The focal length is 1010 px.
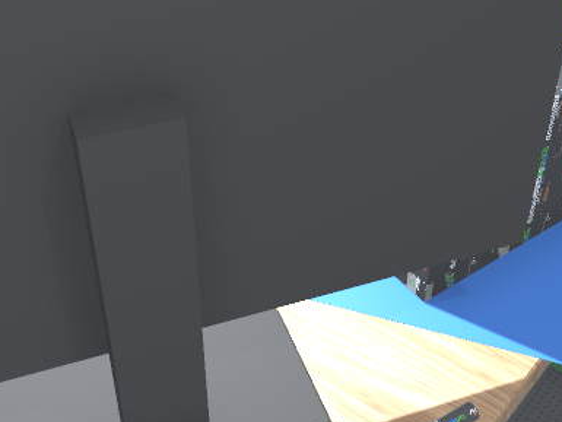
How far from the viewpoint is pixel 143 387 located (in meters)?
0.63

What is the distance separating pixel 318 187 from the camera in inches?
24.06

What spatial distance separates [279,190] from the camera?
0.60 m

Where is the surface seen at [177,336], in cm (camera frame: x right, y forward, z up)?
(-6.2, 61.3, -7.6)

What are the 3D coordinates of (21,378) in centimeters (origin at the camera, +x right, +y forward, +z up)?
(-18.5, 72.8, -11.9)

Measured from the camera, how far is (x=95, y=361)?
739 mm

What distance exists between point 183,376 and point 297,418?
4.08 inches

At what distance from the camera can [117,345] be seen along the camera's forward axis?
0.60 m

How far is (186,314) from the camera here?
0.60m

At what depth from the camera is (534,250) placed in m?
0.84

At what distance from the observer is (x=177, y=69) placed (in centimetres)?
52.1

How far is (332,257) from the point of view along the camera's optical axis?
2.153 ft

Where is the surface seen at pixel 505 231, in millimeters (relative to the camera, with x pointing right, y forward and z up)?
(157, 701, -14)
